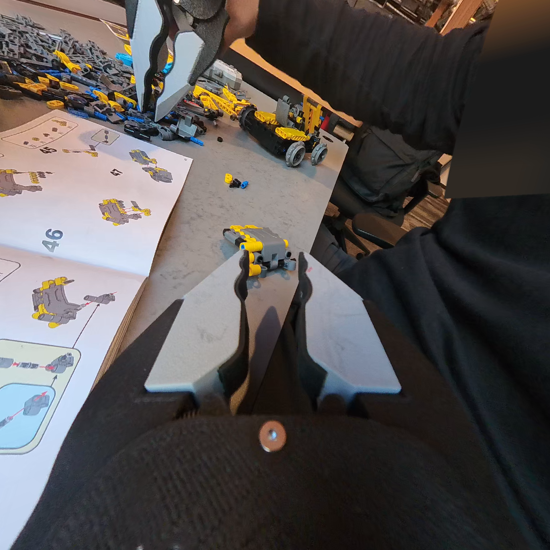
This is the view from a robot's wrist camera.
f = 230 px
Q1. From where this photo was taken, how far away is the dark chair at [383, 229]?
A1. 18.3 inches.

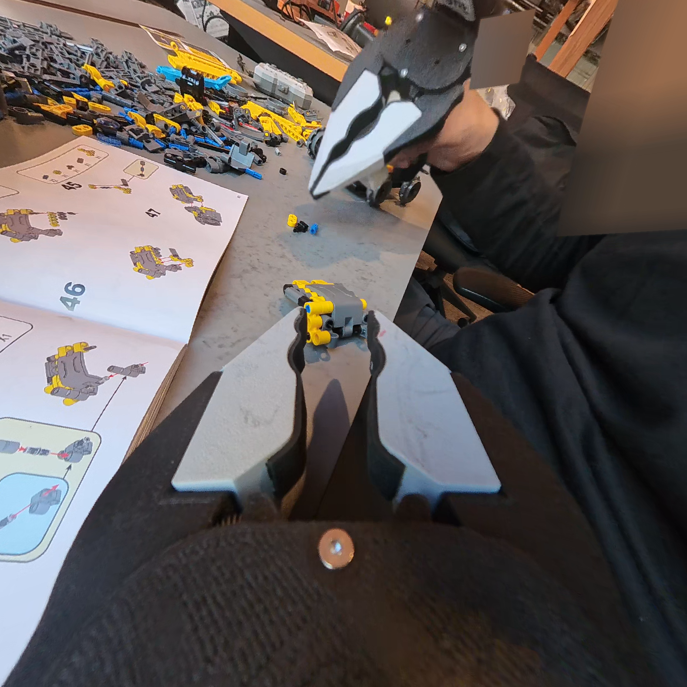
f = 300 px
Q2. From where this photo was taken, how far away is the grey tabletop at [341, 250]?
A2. 10.8 inches.

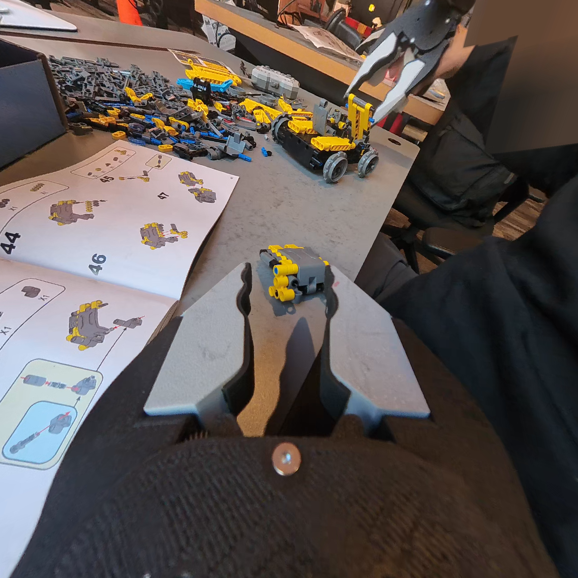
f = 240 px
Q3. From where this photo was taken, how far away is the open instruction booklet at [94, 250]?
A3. 5.8 inches.

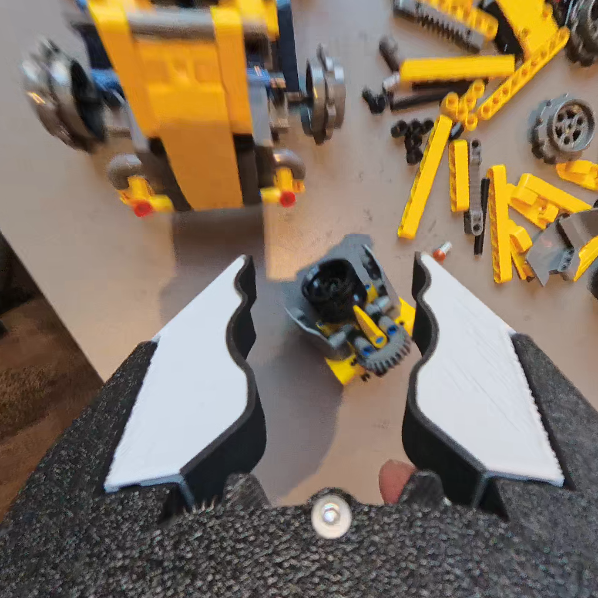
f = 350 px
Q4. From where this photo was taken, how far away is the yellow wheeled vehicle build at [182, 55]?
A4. 4.4 inches.

